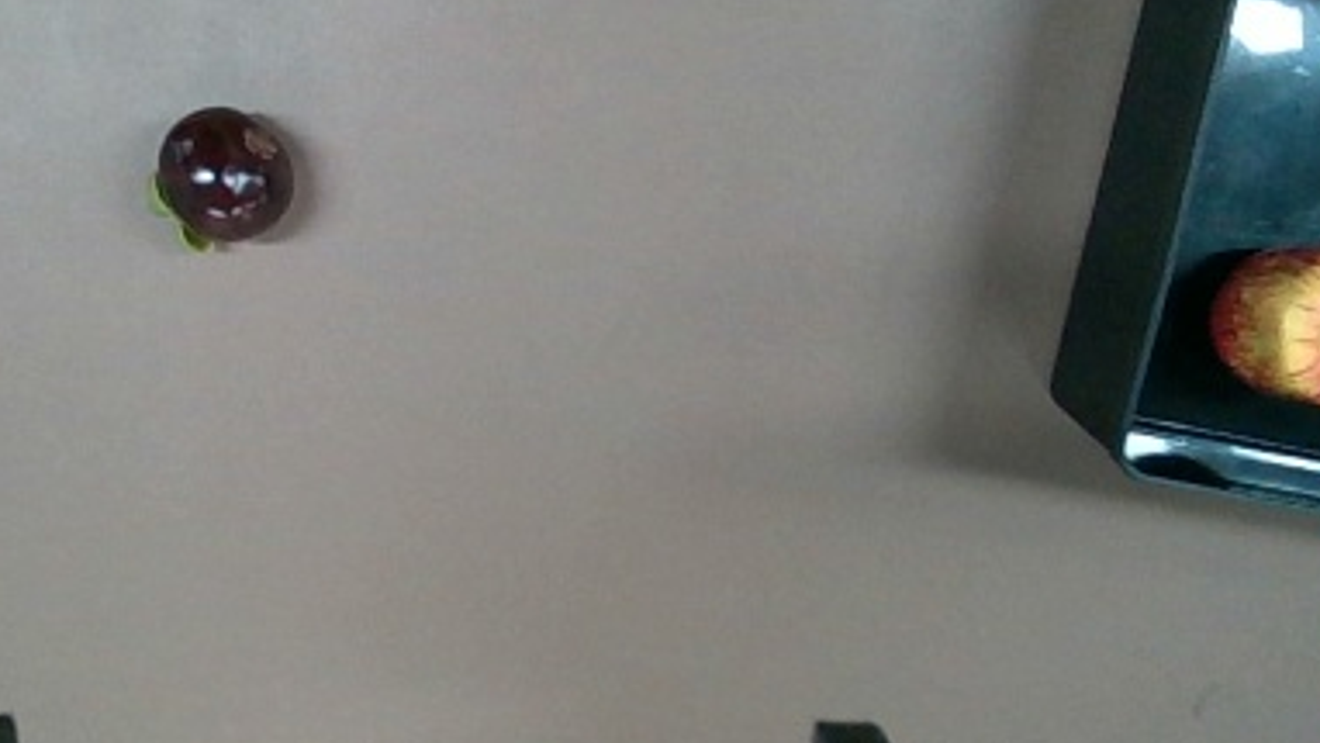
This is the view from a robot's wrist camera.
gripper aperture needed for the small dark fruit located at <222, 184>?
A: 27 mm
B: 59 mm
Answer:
B
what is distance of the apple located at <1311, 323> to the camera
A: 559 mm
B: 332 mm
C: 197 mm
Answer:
A
